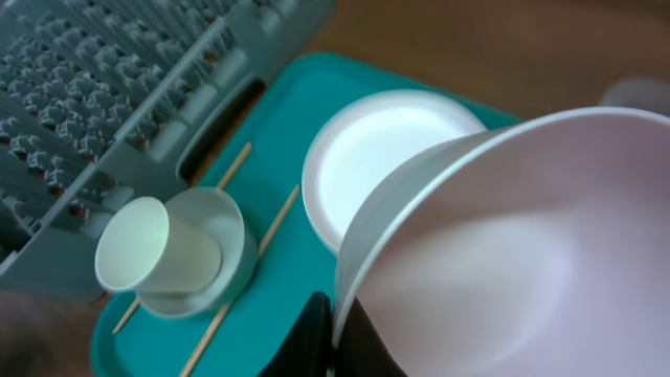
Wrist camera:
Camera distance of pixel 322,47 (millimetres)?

Looks like 441 mm.

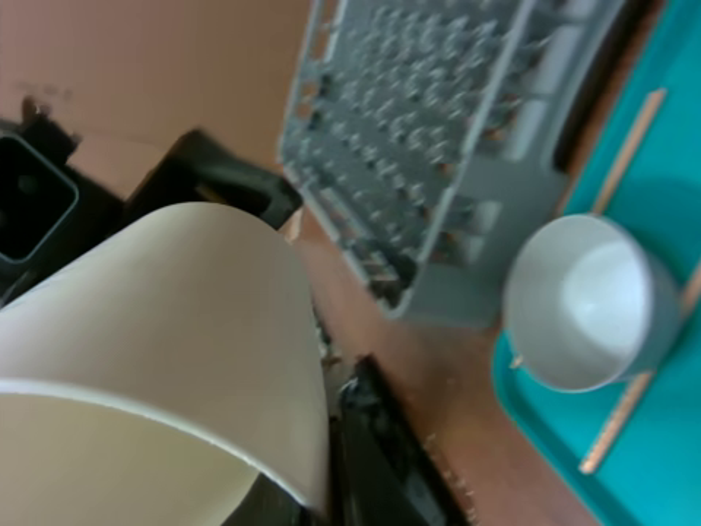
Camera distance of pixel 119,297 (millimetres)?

Looks like 69 mm.

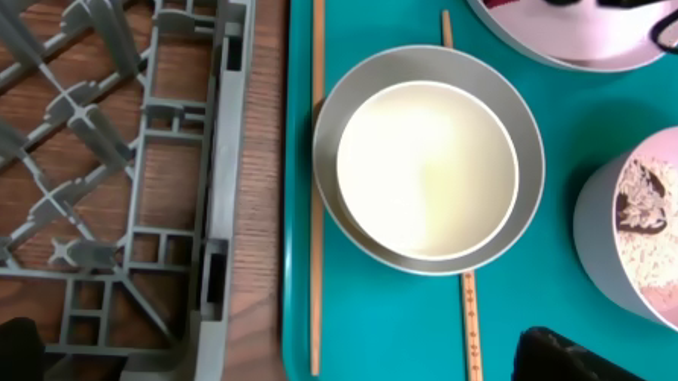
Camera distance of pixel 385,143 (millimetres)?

Looks like 216 mm.

